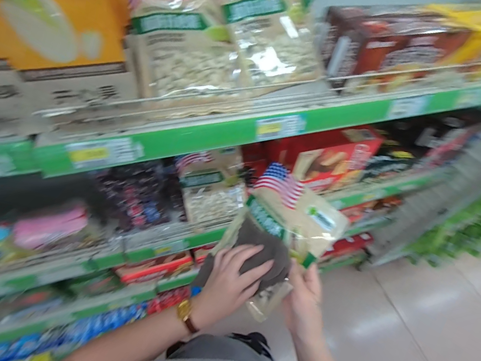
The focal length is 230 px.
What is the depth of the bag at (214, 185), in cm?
63.9
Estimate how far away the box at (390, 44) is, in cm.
43.2
